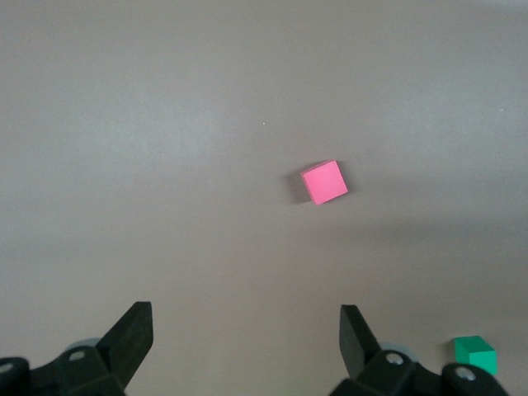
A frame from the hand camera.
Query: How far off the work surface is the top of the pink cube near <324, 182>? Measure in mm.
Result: 58 millimeters
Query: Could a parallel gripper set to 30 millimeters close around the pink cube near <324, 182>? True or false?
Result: False
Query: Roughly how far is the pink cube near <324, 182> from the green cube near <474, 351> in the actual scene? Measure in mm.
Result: 438 millimeters
